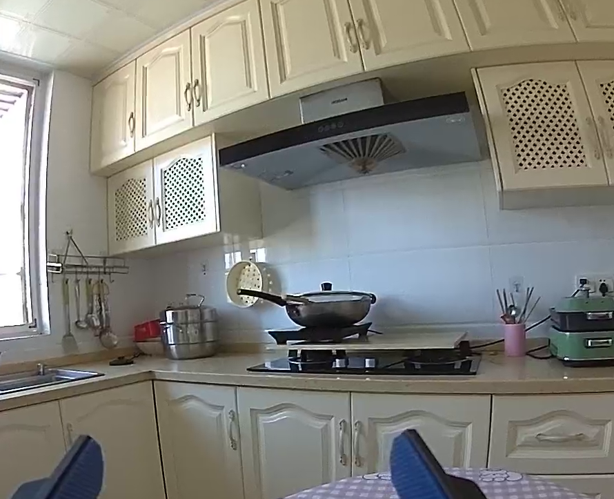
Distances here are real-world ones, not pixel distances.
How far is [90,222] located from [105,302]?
0.43m

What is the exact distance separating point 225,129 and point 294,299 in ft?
2.72

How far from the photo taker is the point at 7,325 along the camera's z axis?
5.409 ft

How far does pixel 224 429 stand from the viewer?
1.35 metres

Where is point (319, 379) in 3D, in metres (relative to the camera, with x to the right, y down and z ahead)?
(0.042, 0.379, 1.214)

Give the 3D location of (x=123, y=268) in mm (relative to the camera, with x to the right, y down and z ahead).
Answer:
(-980, 80, 2145)

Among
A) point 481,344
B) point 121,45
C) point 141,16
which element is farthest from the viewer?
point 121,45

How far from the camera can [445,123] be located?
4.061 ft

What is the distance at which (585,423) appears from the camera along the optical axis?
0.86 m

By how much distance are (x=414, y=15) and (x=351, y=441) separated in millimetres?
1414

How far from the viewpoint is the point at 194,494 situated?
1.40m

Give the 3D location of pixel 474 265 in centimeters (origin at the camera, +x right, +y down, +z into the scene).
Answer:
(65.9, 4.1, 158.9)

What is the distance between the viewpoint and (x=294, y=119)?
1.72 m

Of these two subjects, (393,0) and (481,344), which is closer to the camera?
(393,0)

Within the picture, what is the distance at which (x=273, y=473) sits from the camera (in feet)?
4.12

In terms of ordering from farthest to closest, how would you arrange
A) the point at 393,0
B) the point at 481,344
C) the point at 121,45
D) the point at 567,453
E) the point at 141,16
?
the point at 121,45 → the point at 141,16 → the point at 481,344 → the point at 393,0 → the point at 567,453

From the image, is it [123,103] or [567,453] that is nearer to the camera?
[567,453]

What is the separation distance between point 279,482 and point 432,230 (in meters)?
1.12

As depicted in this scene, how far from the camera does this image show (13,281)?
1.72m

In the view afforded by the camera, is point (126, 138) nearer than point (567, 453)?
No

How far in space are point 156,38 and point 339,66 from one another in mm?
1027

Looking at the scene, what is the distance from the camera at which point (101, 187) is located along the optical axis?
209.1 centimetres

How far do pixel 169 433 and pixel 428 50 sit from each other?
1685 mm
